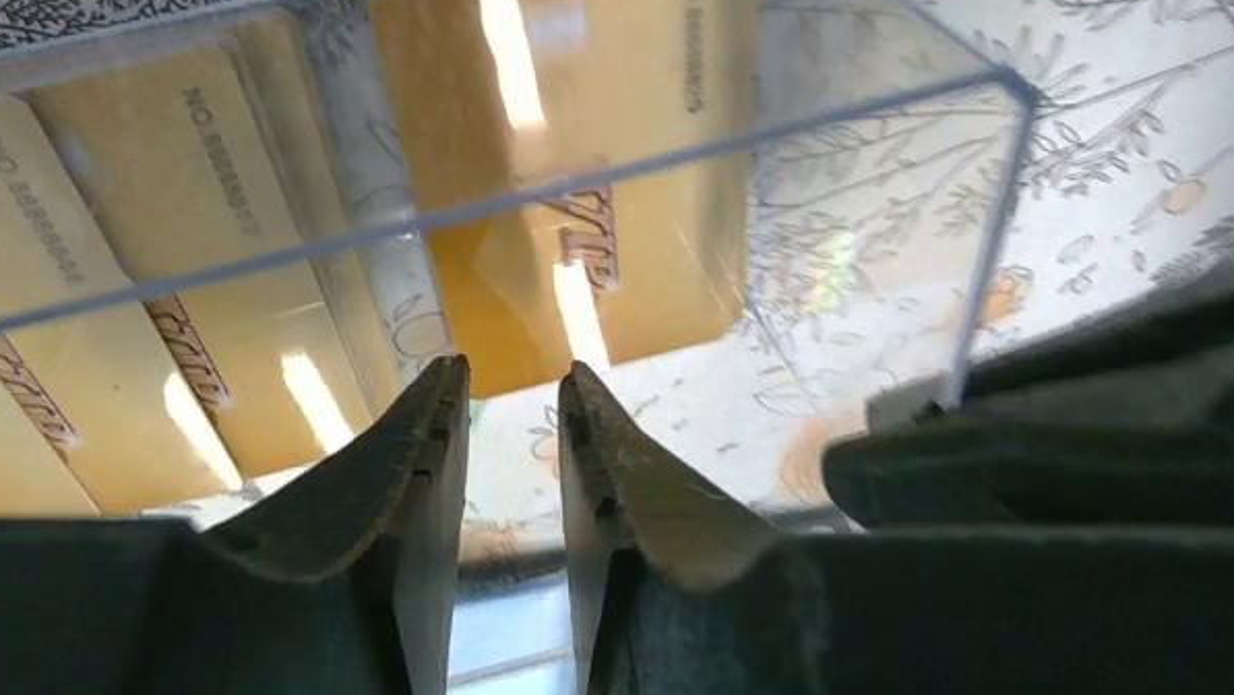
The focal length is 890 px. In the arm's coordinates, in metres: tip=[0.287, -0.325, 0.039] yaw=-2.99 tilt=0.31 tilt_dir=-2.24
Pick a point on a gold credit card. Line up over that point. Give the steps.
Gold credit card: pixel (571, 54)
Where the gripper would land: (486, 299)
Error right in the image ≈ 0.014 m
Error up in the image ≈ 0.046 m
Image right, in the arm's axes = (cos(yaw), sin(yaw)) = (cos(-2.99), sin(-2.99)) = (-0.989, -0.151)
Image up, in the arm's axes = (-sin(yaw), cos(yaw)) = (0.151, -0.989)
Move = error right × image right + error up × image up = 0.014 × (-0.989, -0.151) + 0.046 × (0.151, -0.989) = (-0.007, -0.048) m
Target = tip + move = (0.287, -0.325) + (-0.007, -0.048) = (0.280, -0.373) m
Length of the move = √((-0.007)² + (-0.048)²) = 0.049 m
Lined up before the move (within 0.02 m)? 0.049 ≥ 0.02, so no
